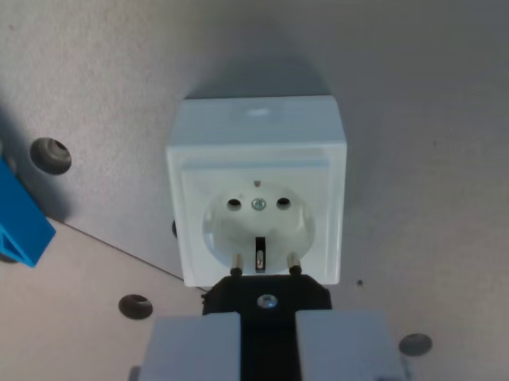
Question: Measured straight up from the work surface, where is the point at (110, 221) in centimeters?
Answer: 0.0 cm

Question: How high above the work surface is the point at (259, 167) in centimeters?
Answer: 5.0 cm

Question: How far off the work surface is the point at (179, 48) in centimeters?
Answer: 0.0 cm

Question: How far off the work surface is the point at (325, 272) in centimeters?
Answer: 4.9 cm

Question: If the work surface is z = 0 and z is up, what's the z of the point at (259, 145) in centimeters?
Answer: 4.5 cm

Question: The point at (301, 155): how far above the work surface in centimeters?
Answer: 4.7 cm

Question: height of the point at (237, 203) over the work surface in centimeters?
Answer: 3.0 cm

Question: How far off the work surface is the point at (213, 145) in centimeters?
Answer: 4.5 cm

